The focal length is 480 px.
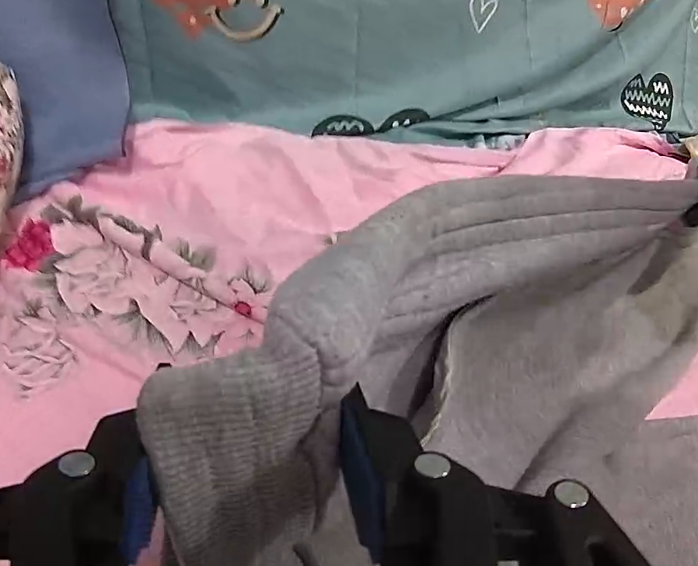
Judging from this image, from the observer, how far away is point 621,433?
23.4cm

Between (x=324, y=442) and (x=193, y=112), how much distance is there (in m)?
0.511

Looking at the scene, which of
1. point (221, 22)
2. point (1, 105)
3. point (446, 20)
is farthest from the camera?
point (446, 20)

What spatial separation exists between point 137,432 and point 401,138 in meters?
0.506

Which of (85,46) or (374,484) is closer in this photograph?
(374,484)

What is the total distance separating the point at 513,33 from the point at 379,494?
2.045 feet

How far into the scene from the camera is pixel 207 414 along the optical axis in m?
0.085

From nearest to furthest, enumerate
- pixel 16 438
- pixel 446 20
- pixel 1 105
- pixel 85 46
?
pixel 16 438
pixel 1 105
pixel 85 46
pixel 446 20

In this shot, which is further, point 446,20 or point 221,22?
point 446,20

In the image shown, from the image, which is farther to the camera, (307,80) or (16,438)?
(307,80)

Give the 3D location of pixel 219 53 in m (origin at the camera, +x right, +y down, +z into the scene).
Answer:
(-0.136, -0.257, 0.473)

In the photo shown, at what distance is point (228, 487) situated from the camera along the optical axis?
89mm

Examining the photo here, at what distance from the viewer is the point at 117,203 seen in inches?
15.23

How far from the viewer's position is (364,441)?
0.289 ft

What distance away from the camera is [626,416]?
0.796 ft

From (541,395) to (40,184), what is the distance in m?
0.451

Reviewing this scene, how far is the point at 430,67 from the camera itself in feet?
1.772

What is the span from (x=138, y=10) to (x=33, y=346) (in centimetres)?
38.0

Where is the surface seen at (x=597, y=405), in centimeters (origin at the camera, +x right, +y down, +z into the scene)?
(14.5, 7.0, 24.2)

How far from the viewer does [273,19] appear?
453mm

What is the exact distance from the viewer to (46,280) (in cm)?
31.0

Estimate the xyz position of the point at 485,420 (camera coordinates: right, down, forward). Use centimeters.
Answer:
(6.4, 6.2, 20.7)

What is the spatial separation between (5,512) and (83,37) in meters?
0.454
